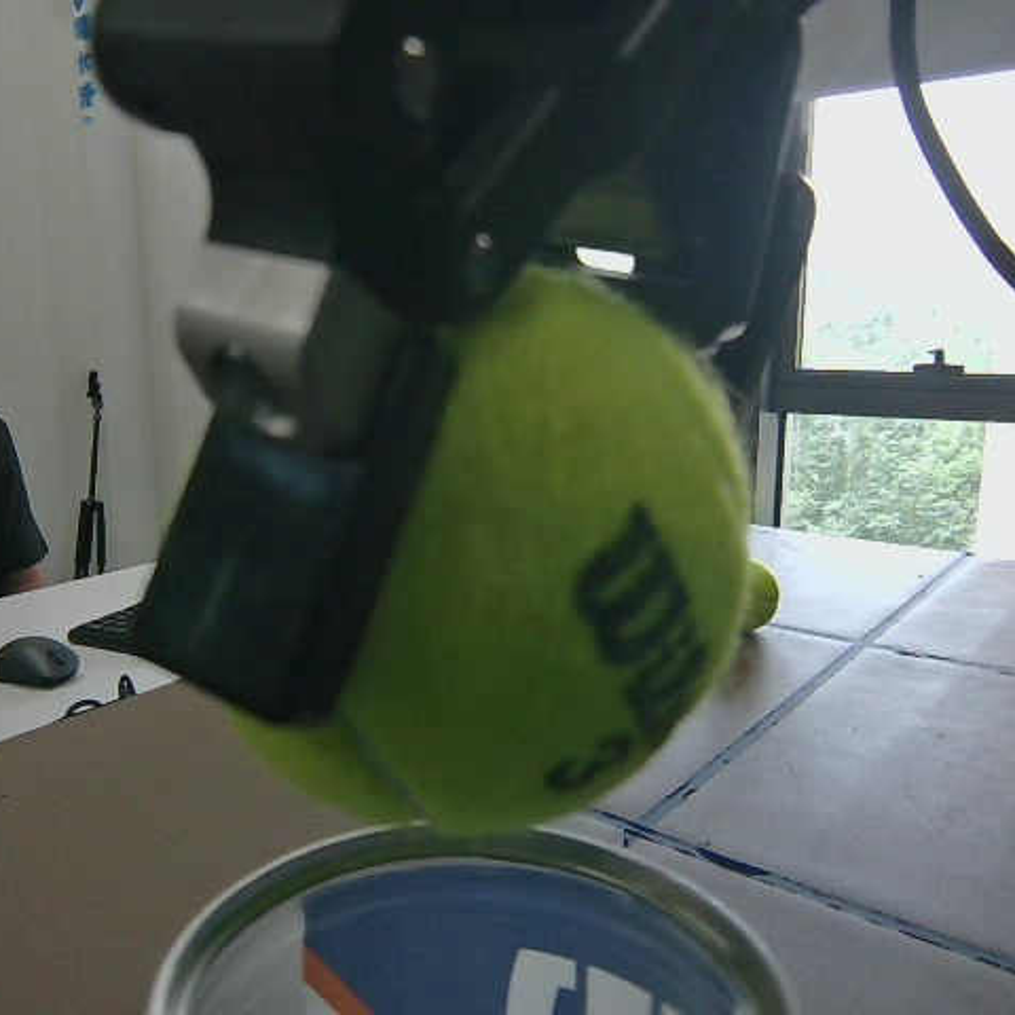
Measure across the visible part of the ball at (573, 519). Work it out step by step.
Physical span ~ 8.7 cm
Opposite edges: (414, 819), (673, 334)
Span in pixels = sqrt((673 - 414)**2 + (819 - 334)**2) = 550 px
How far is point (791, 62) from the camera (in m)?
0.15
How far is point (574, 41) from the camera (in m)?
0.12
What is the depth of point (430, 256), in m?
0.11
